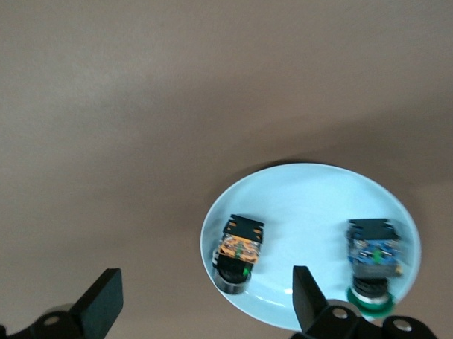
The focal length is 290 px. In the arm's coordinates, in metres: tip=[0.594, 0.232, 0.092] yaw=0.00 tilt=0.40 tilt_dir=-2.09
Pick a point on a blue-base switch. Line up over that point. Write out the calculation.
Blue-base switch: pixel (372, 259)
Going straight down, the gripper lands at: (237, 191)
Error right in the picture ≈ 0.112 m
Error up in the picture ≈ -0.040 m
Picture right, in the arm's axes = (cos(yaw), sin(yaw)) = (cos(0.00), sin(0.00)) = (1.000, 0.000)
Picture up, in the arm's axes = (-sin(yaw), cos(yaw)) = (0.000, 1.000)
Move = error right × picture right + error up × picture up = 0.112 × (1.000, 0.000) + (-0.040) × (0.000, 1.000) = (0.112, -0.040) m
Target = tip + move = (0.594, 0.232) + (0.112, -0.040) = (0.706, 0.192) m
Distance to move = √(0.112² + (-0.040)²) = 0.119 m
Lined up before moving (within 0.02 m)? 0.119 ≥ 0.02, so no
